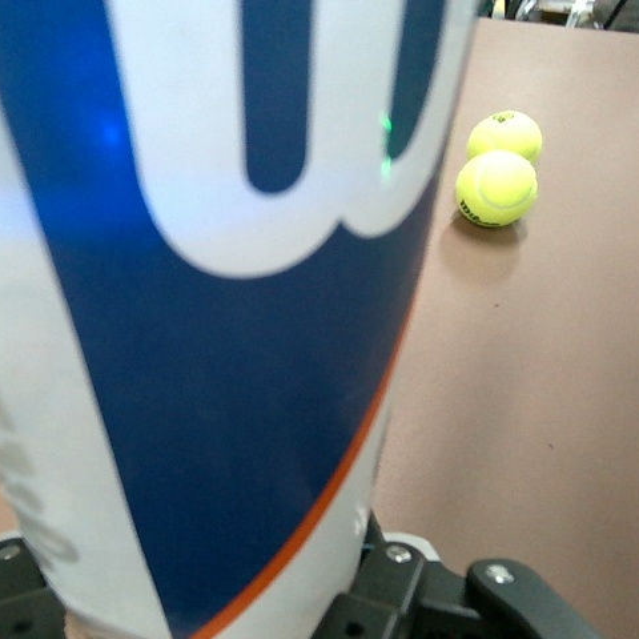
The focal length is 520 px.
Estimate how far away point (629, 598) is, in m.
0.26
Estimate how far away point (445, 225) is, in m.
0.49
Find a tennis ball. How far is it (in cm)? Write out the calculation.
Position in the image: (497, 183)
Opposite edges: (496, 151), (496, 225)
Apparent size = 225 - 151 = 74 px
Actual size ≈ 6.4 cm
Distance from the camera = focal length * actual size / apparent size = 520 * 6.4 / 74 = 45.0 cm
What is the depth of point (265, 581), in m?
0.08
